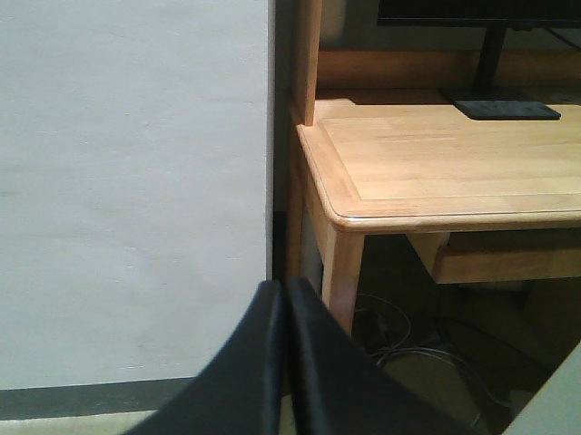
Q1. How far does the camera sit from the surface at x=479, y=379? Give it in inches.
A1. roughly 48.6 inches

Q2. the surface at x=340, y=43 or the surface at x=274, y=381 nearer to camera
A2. the surface at x=274, y=381

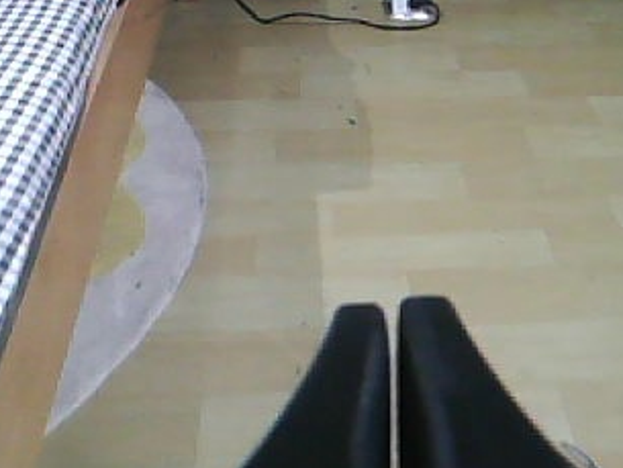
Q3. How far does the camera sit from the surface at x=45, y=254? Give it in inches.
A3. roughly 41.2 inches

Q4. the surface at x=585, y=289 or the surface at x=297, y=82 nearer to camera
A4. the surface at x=585, y=289

